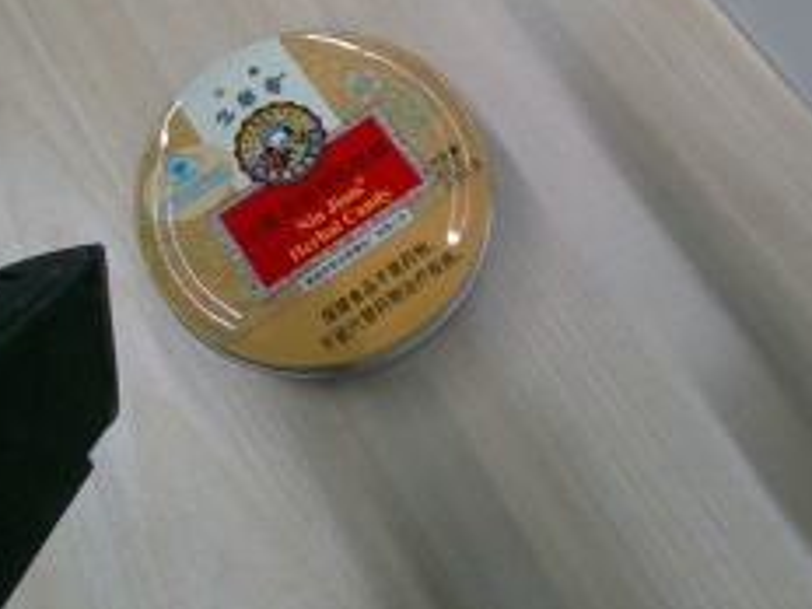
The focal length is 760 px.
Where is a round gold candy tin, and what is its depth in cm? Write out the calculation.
Pixel: (316, 215)
Edges: (138, 203), (488, 203)
Size in the image = 488 - 138 = 350 px
Actual size ≈ 6.8 cm
Distance from the camera = focal length × actual size / size in the image = 760 × 6.8 / 350 = 14.8 cm
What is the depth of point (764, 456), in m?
0.15
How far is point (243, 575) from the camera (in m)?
0.15
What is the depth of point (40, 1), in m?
0.19
